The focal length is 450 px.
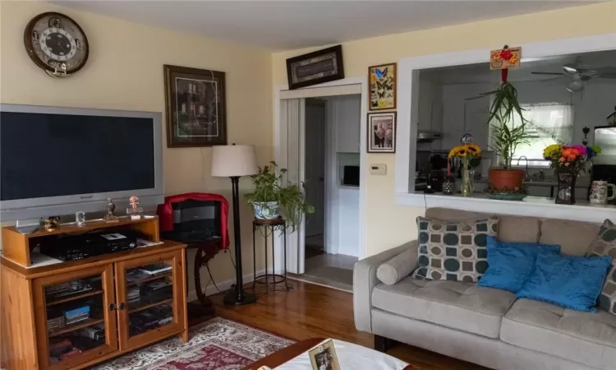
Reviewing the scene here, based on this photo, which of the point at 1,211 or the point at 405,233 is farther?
the point at 405,233

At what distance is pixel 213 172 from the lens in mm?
3674

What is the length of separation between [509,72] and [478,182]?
4.91ft

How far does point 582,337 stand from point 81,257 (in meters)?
2.73

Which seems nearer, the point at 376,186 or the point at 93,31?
the point at 93,31

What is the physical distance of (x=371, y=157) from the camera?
3969 mm

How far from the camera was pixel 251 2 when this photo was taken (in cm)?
285

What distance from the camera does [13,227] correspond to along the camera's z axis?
8.67 feet

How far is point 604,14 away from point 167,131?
127 inches

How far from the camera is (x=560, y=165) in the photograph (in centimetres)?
315

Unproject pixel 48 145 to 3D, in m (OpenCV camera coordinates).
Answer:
(-1.53, -0.23, 2.62)

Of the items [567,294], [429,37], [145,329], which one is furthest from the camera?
[429,37]

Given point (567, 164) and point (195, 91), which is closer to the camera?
point (567, 164)

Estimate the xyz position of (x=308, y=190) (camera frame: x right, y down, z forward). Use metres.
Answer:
(0.01, 0.07, 6.01)

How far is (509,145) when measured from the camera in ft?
10.8

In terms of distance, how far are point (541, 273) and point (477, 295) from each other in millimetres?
399

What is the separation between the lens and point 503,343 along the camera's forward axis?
8.04 ft

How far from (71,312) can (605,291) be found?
300 cm

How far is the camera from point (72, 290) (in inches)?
101

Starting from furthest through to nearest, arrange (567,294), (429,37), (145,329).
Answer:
1. (429,37)
2. (145,329)
3. (567,294)

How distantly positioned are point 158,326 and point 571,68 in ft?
14.6

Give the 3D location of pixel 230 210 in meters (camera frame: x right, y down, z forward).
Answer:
(-0.74, 0.25, 4.27)

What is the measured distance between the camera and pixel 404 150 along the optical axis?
12.3 feet
